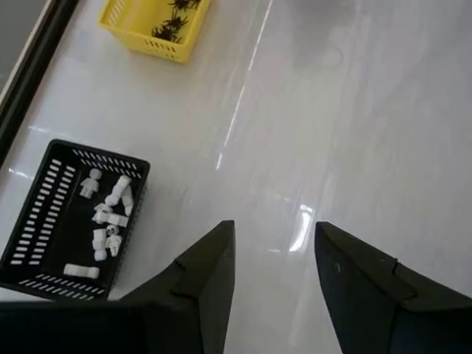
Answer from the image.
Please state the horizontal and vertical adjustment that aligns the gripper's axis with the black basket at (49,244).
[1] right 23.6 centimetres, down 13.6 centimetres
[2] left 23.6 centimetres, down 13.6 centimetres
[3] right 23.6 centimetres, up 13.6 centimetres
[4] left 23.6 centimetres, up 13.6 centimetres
[2]

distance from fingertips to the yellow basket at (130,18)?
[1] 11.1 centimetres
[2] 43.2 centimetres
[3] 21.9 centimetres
[2]

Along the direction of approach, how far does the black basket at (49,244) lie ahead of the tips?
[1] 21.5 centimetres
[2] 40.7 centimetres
[1]

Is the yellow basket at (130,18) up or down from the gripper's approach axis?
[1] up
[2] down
[1]

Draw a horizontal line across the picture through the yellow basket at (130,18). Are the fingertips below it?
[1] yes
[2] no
[1]

